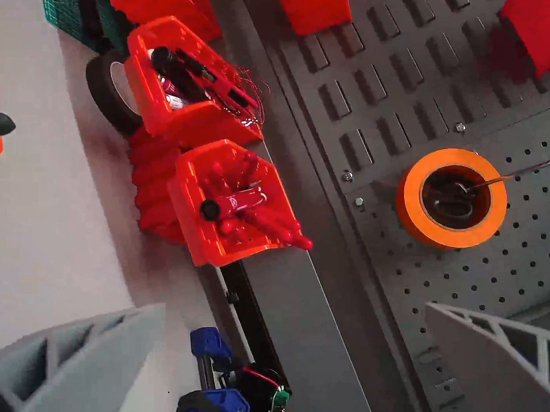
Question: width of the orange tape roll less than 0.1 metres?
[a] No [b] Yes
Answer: [a]

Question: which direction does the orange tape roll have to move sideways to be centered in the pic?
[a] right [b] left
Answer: [b]

